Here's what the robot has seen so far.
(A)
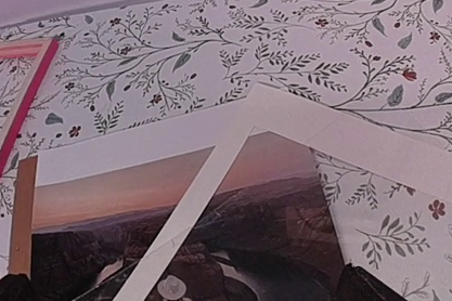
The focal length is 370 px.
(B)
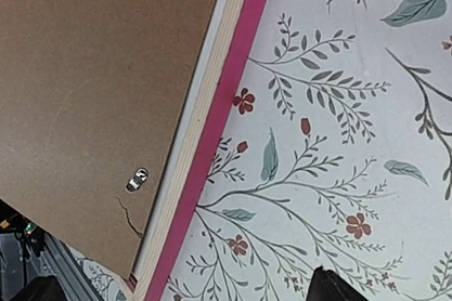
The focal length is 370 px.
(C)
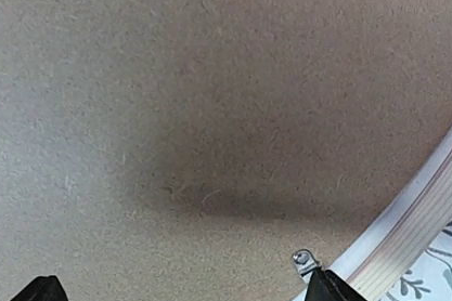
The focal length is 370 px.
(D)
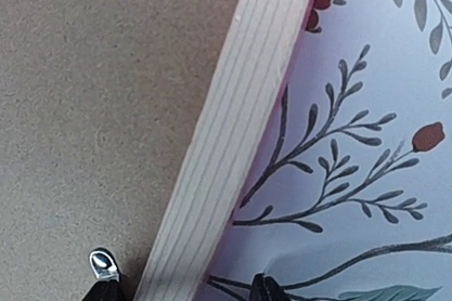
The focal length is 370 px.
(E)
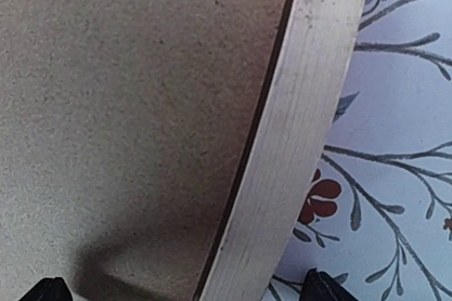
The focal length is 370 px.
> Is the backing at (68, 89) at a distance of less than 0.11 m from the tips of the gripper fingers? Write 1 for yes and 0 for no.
1
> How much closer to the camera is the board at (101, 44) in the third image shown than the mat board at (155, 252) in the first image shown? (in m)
0.179 m.
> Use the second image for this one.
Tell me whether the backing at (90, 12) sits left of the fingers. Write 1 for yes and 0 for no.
1
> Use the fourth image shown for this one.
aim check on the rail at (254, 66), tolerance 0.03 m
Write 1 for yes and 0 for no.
0
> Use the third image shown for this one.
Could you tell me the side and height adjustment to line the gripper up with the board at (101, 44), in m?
Left by 0.030 m, then up by 0.050 m.
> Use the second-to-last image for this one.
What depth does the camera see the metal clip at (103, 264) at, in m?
Approx. 0.102 m.
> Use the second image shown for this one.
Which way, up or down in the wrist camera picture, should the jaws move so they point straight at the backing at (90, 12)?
Up.
